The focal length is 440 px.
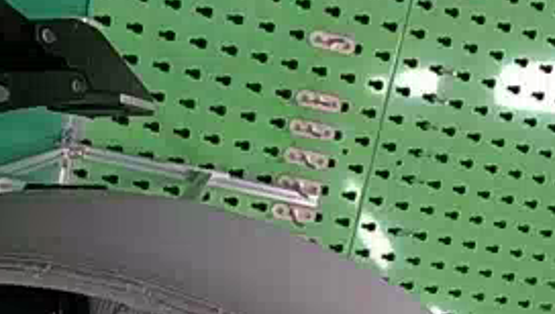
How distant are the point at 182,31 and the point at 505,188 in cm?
63.1

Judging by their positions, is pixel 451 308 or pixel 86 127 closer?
pixel 86 127

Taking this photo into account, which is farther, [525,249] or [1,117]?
[525,249]

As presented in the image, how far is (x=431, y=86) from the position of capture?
0.742 m

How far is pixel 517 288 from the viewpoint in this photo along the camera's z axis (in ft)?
2.660

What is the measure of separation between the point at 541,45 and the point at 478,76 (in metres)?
0.128

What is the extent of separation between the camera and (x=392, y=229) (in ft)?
2.595

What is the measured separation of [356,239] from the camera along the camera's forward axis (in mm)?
788

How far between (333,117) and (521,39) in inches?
14.19

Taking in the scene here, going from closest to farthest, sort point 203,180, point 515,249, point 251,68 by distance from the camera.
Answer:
point 203,180 < point 251,68 < point 515,249

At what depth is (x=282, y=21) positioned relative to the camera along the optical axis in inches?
28.39

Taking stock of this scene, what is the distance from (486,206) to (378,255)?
0.731 ft

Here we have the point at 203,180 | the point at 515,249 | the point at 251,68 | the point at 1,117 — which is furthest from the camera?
the point at 515,249

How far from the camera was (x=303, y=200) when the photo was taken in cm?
75.0

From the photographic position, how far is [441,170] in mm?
769

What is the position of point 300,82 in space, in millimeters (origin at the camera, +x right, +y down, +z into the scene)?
(41, -125, 738)

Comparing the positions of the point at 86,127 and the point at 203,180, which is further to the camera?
the point at 86,127

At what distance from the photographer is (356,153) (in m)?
0.761

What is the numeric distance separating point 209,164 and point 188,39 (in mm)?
204

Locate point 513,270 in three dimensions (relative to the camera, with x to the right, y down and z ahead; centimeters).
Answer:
(45.7, 22.0, 80.4)

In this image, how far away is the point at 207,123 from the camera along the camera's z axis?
2.454ft

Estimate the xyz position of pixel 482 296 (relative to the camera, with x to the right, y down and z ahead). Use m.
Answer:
(0.403, 0.275, 0.821)

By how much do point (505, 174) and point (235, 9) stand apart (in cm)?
55.9
